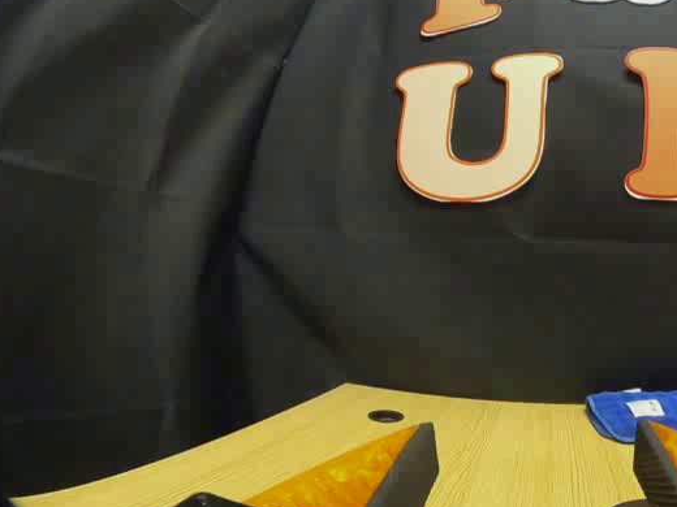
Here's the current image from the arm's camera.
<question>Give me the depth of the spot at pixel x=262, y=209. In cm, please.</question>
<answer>80 cm</answer>
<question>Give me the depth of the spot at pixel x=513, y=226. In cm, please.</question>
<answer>57 cm</answer>
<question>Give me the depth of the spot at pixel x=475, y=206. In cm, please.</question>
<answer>60 cm</answer>
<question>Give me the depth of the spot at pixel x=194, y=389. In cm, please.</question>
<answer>72 cm</answer>
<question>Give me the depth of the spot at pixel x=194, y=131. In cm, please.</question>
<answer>76 cm</answer>
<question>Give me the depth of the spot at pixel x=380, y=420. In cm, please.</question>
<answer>53 cm</answer>
